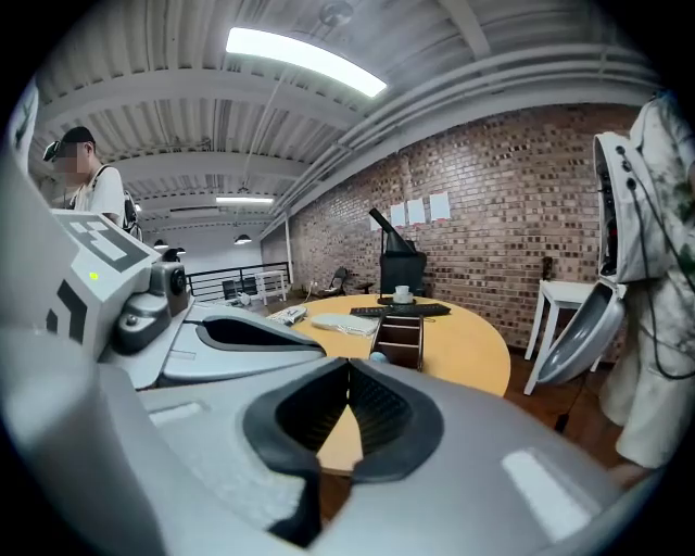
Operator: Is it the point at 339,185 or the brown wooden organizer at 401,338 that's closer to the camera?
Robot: the brown wooden organizer at 401,338
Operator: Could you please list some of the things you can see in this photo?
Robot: Round table, cup, keyboard, brown compartment box, chair, people, brick wall
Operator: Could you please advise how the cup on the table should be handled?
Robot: Grip it gently and keep it upright
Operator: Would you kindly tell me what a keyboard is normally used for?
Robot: A keyboard is normally used for typing text and commands into a computer.
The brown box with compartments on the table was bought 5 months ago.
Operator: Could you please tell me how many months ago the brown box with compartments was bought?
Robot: 5 months ago
